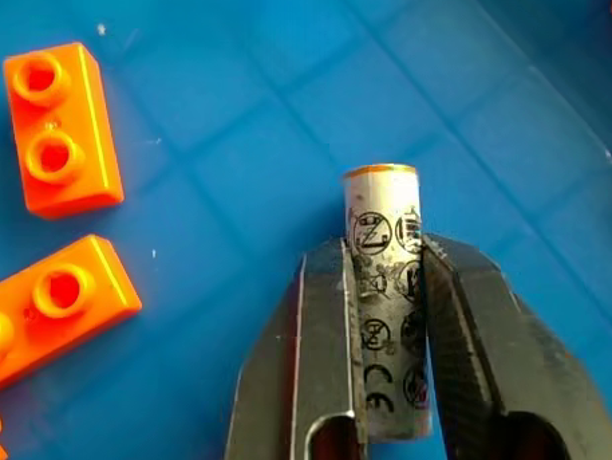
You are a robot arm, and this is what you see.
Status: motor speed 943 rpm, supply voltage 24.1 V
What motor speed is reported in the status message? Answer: 943 rpm
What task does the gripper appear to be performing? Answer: Picking up a battery
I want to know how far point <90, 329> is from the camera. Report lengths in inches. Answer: 3.7 in.
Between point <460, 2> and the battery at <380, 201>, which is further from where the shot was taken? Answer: Point <460, 2>.
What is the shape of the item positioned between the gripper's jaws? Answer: A cylinder
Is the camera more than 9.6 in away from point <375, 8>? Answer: No.
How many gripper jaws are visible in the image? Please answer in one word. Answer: Two
